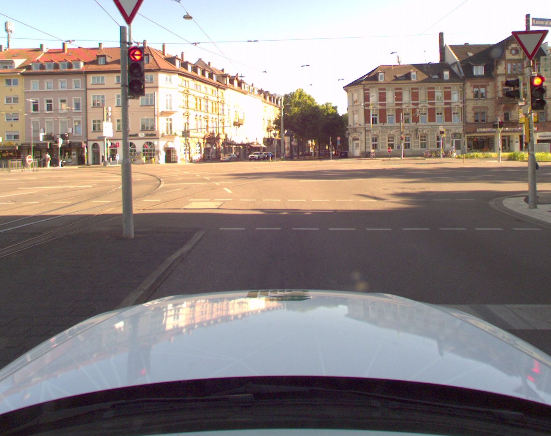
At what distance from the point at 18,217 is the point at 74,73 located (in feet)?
187

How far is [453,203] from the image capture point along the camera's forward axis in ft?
33.3

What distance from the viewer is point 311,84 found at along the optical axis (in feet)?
74.4

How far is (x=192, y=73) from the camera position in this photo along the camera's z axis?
59.8 meters

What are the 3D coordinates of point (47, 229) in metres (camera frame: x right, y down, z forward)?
(-4.25, 0.19, 7.12)

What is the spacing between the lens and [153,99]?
55761mm

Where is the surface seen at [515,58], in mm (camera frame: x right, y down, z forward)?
(36049, -23448, 53417)

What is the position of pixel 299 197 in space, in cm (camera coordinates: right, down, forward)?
(71, -65, 1140)

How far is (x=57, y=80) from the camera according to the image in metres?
55.2

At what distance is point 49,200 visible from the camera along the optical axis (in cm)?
1158

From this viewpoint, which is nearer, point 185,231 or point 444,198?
point 185,231

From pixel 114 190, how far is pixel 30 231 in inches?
286

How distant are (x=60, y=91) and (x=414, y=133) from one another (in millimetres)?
54944

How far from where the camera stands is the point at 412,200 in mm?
10570

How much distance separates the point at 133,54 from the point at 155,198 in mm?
6016

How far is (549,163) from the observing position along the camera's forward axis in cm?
2531

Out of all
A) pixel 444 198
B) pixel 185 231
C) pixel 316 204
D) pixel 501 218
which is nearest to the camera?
pixel 185 231

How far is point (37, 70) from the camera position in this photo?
5485cm

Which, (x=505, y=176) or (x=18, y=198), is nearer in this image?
(x=18, y=198)

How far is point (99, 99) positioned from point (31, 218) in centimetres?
5544

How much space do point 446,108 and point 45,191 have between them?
56177 mm

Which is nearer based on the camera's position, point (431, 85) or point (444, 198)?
point (444, 198)

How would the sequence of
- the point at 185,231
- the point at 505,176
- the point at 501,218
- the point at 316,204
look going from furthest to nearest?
the point at 505,176 > the point at 316,204 > the point at 501,218 > the point at 185,231
